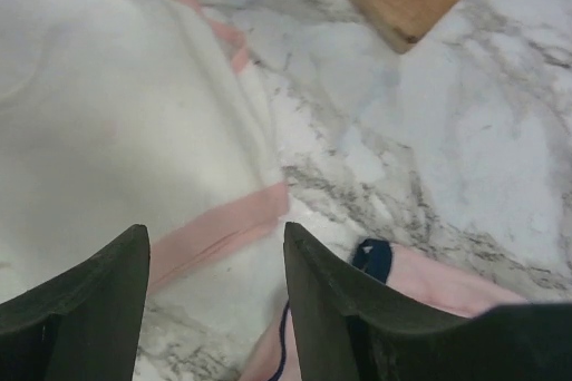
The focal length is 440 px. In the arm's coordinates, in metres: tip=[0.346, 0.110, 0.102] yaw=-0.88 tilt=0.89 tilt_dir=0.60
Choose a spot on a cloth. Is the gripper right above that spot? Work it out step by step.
Cloth: at (126, 81)
Where the gripper would land: (203, 214)
Error right in the image ≈ -0.040 m
Error up in the image ≈ 0.071 m
Image right, in the arm's axes = (cos(yaw), sin(yaw)) = (cos(-0.88), sin(-0.88)) = (0.637, -0.771)
Image up, in the arm's axes = (-sin(yaw), cos(yaw)) = (0.771, 0.637)
Move = error right * image right + error up * image up = -0.040 * (0.637, -0.771) + 0.071 * (0.771, 0.637) = (0.029, 0.076) m
Target = tip + move = (0.346, 0.110) + (0.029, 0.076) = (0.375, 0.186) m
Length of the move = sqrt(0.029^2 + 0.076^2) = 0.081 m
Lined up (within 0.02 m)? 0.081 >= 0.02, so no
